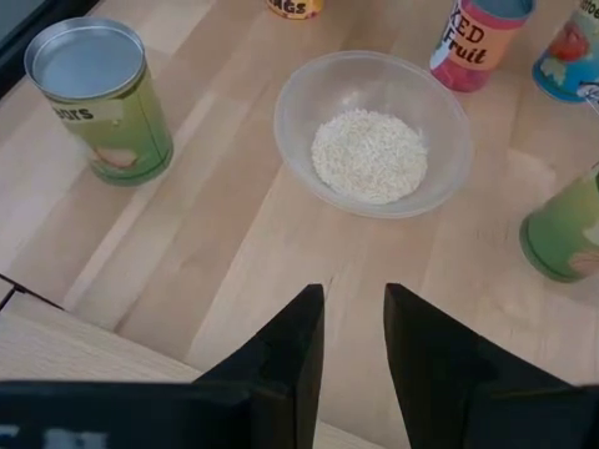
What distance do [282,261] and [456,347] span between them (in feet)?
0.80

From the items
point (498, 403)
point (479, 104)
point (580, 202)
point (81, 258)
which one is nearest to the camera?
point (498, 403)

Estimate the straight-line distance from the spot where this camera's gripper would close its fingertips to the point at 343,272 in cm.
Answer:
20.2

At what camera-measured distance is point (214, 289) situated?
11.58 inches

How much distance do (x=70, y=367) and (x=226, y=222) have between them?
142 millimetres

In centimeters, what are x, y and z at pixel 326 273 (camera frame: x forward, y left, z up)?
(30.7, -2.1, -3.8)

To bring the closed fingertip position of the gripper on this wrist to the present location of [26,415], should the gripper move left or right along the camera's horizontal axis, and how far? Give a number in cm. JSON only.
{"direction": "left", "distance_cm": 3.9}

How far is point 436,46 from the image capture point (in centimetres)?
43.1

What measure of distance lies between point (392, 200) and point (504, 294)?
0.12 m

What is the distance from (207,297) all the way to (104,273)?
7.6 centimetres

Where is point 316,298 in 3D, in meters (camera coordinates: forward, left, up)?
(0.095, -0.004, -0.018)

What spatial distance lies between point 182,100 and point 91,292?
0.605 feet

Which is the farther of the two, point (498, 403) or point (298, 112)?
point (298, 112)

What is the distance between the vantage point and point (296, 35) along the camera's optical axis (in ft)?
1.38

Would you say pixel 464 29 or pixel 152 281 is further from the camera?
pixel 464 29

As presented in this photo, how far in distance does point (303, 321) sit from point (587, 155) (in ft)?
1.38

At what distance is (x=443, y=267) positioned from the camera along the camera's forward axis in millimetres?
317

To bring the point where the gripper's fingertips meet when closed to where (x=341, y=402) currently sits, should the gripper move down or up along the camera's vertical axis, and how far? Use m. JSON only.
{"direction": "down", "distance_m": 0.099}

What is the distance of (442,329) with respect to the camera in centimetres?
7.6

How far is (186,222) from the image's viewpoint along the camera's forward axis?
1.037 ft

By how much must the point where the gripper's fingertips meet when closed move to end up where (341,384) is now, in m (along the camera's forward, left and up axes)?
(0.163, -0.014, -0.089)

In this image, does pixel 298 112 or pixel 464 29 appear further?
pixel 464 29

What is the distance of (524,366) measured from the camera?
6.2 centimetres

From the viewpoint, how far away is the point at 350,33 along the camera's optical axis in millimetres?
428

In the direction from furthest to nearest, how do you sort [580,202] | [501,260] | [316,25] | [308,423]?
[316,25] → [501,260] → [580,202] → [308,423]

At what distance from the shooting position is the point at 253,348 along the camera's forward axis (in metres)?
0.07

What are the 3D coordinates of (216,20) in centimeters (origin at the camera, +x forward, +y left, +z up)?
(41.9, 8.5, 21.0)
